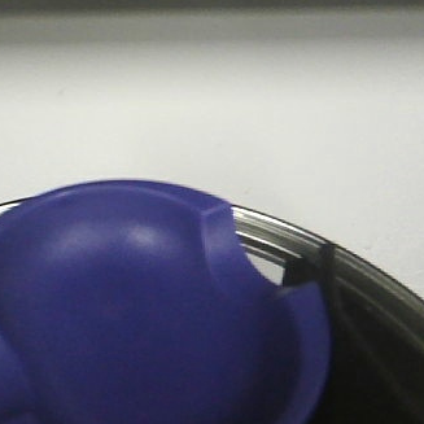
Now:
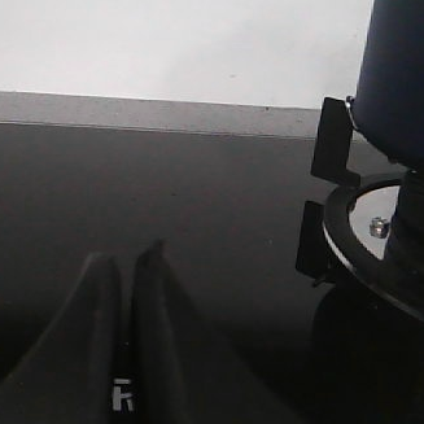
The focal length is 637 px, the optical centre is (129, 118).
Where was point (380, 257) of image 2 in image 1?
out of view
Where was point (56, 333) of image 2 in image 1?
on the gripper
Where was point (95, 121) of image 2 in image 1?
out of view
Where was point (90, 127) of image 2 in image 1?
out of view
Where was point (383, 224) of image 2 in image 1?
out of view
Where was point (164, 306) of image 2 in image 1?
on the gripper
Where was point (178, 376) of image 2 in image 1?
on the gripper
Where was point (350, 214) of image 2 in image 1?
out of view
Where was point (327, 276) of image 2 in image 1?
out of view
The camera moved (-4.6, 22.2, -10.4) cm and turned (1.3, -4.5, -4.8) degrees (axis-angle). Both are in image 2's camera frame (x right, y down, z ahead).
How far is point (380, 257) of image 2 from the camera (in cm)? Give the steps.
Match in image 1: out of view, so can't triangulate
Depth by eye ≈ 31.1 cm
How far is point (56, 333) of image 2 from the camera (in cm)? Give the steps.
Match in image 1: it moves with the camera, so can't triangulate
Depth by eye ≈ 8.4 cm
